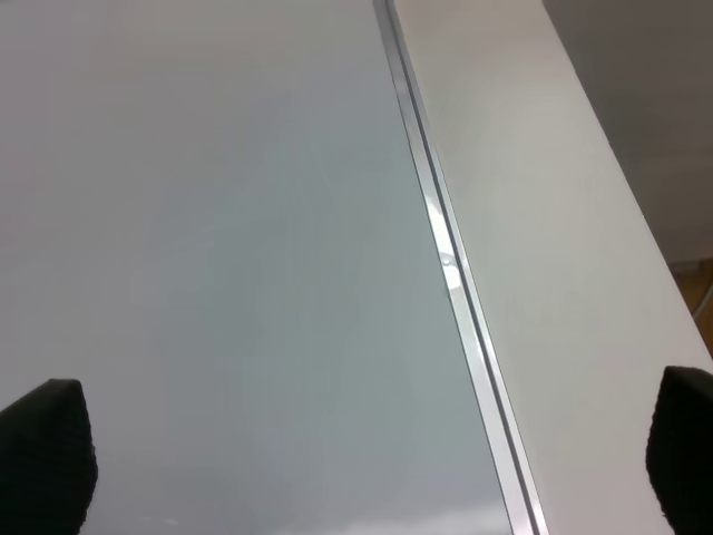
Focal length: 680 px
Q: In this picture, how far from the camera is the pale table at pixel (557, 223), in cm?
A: approximately 47.8 cm
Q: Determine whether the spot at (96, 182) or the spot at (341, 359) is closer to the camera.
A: the spot at (341, 359)
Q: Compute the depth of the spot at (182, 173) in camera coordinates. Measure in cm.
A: approximately 49.6 cm
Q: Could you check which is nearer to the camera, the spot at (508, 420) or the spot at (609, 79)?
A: the spot at (508, 420)
